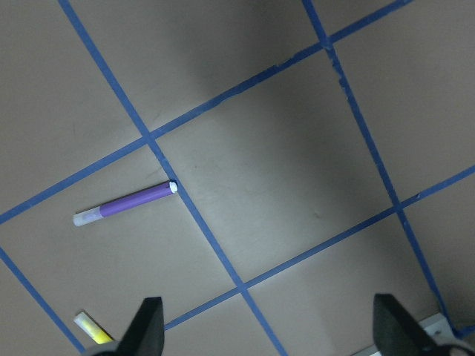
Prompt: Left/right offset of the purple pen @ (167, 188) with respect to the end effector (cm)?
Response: left by 10.3 cm

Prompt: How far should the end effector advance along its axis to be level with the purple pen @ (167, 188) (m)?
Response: 0.263 m

